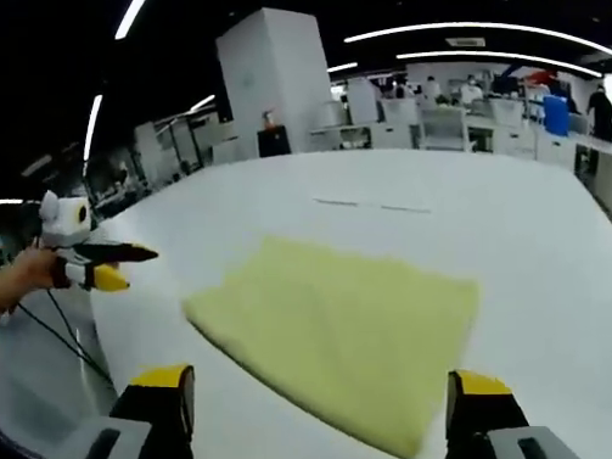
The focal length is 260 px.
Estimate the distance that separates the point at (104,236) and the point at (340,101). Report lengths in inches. approx. 100.1 in
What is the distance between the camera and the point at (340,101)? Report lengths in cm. approx. 259.1 cm
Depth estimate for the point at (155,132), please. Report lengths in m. approx. 4.761 m
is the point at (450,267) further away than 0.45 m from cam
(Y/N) N
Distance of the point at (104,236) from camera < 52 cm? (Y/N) N
